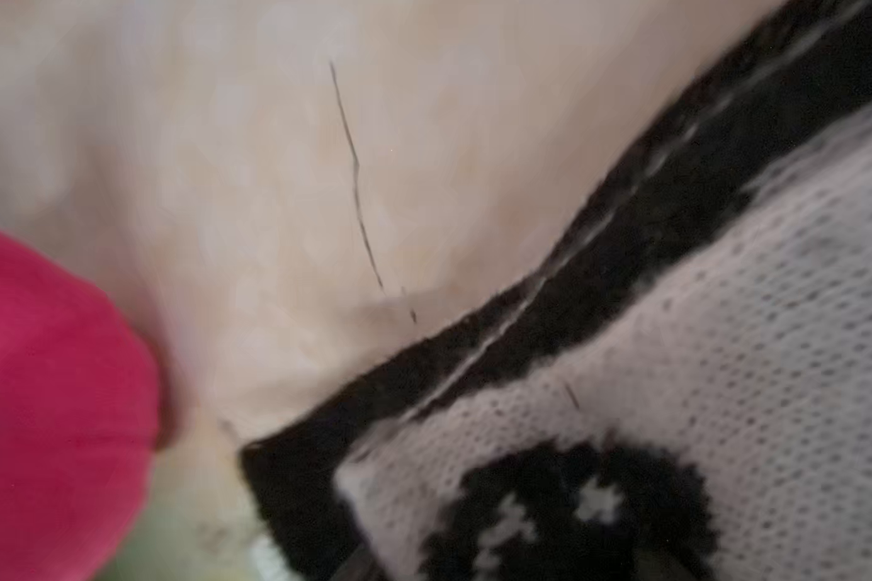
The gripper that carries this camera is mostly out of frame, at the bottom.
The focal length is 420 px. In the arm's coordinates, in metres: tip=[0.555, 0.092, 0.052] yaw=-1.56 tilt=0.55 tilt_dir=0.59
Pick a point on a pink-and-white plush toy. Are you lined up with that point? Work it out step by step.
Pink-and-white plush toy: pixel (25, 454)
Spot straight below the gripper: (533, 523)
Gap right in the image ≈ -0.132 m
Gap up in the image ≈ 0.019 m
Image right, in the arm's axes = (cos(yaw), sin(yaw)) = (cos(-1.56), sin(-1.56)) = (0.011, -1.000)
Image up, in the arm's axes = (-sin(yaw), cos(yaw)) = (1.000, 0.011)
Move = gap right × image right + gap up × image up = -0.132 × (0.011, -1.000) + 0.019 × (1.000, 0.011) = (0.018, 0.132) m
New position = tip + move = (0.555, 0.092) + (0.018, 0.132) = (0.573, 0.224) m
Length of the move = √(0.018² + 0.132²) = 0.133 m
Lined up (within 0.02 m)? 0.133 ≥ 0.02, so no
